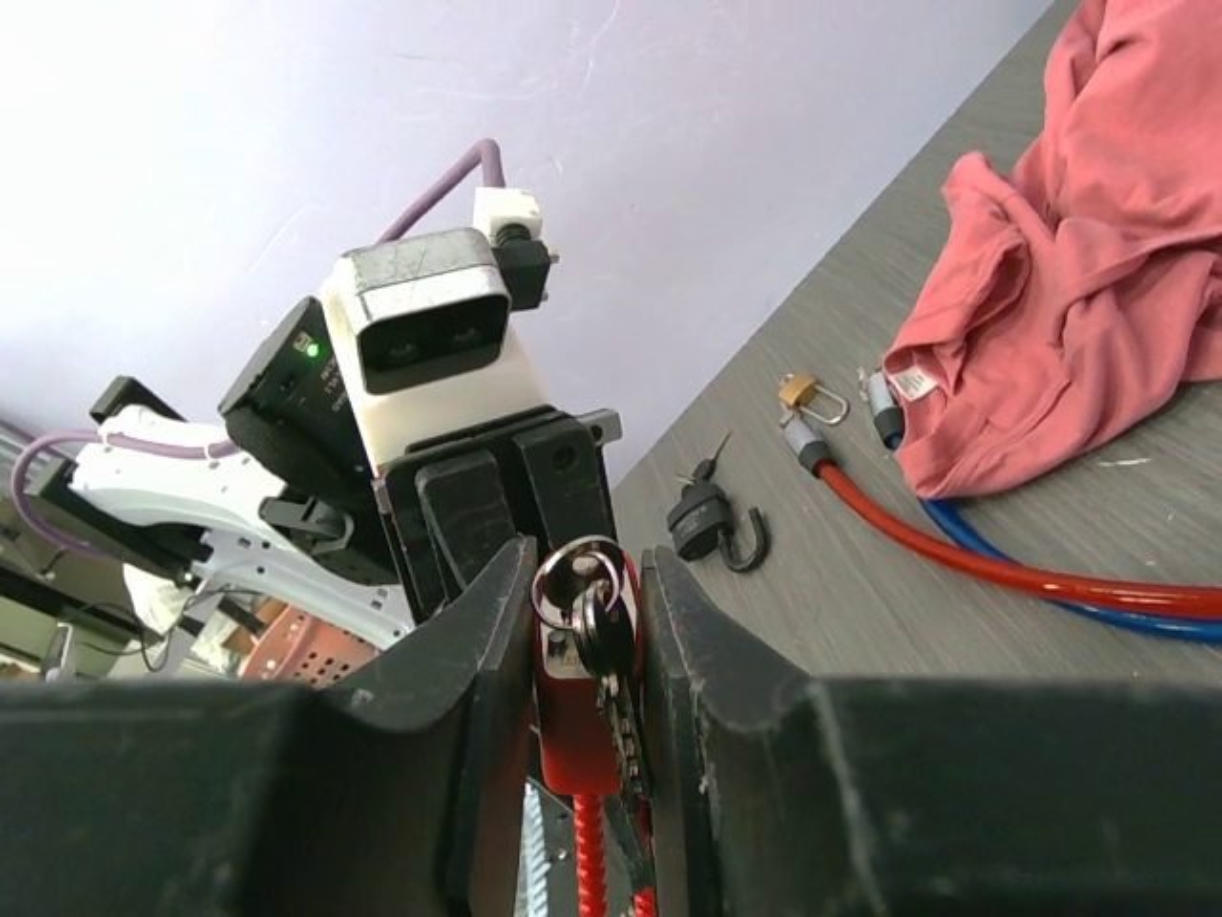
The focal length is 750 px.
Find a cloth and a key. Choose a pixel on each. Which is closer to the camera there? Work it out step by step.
Cloth: pixel (1066, 310), depth ≈ 39.1 cm
Key: pixel (604, 635), depth ≈ 11.7 cm
Depths: 11.7 < 39.1
Closer to the camera: key
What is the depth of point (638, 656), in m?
0.119
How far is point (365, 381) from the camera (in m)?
0.209
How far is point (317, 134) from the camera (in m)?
0.707
